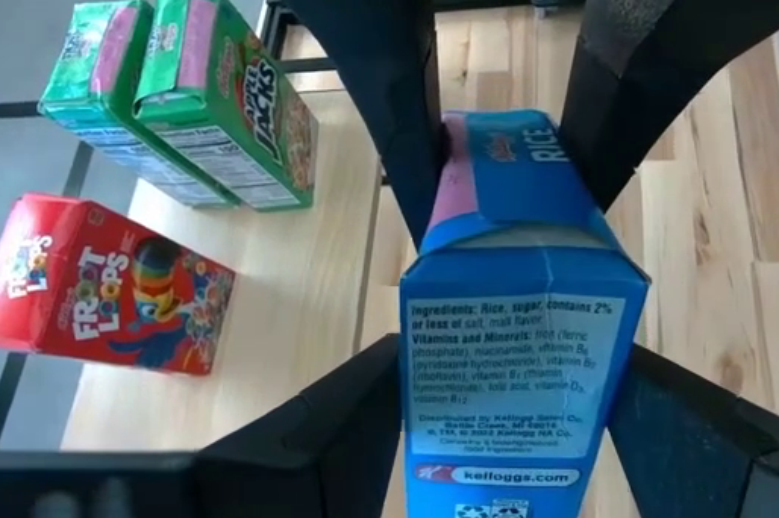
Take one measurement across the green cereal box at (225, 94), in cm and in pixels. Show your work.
Real size ≈ 12.1 cm
Edges: (151, 34), (313, 165)
Apparent size = √((313 − 151)² + (165 − 34)²) = 208 px
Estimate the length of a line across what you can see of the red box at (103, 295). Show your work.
Real size ≈ 7.3 cm
Edges: (95, 359), (115, 214)
Apparent size = √((115 − 95)² + (359 − 214)²) = 146 px
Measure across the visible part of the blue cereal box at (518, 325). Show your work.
Real size ≈ 4.0 cm
Edges: (402, 325), (635, 325)
Apparent size = 635 − 402 = 233 px
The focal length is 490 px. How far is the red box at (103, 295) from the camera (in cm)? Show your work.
Distance from the camera = focal length × real size / apparent size = 490 × 7.3 / 146 = 24.5 cm
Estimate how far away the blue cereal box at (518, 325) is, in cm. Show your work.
Distance from the camera = focal length × real size / apparent size = 490 × 4.0 / 233 = 8.4 cm
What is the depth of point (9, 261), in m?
0.218
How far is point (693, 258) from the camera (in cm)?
43.7
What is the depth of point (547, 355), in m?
0.088
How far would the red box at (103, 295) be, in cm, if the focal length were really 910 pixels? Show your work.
Distance from the camera = focal length × real size / apparent size = 910 × 7.3 / 146 = 45.5 cm
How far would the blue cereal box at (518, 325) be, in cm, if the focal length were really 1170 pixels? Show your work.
Distance from the camera = focal length × real size / apparent size = 1170 × 4.0 / 233 = 20.1 cm
